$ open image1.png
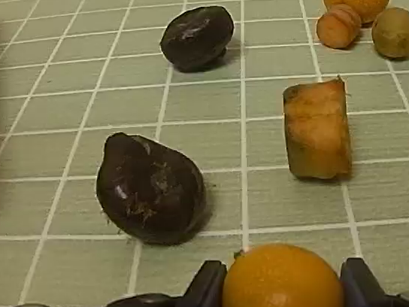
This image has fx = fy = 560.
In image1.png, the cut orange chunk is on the right.
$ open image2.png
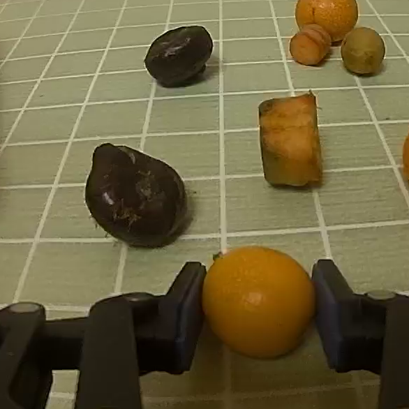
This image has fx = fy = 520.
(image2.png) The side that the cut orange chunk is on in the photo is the right.
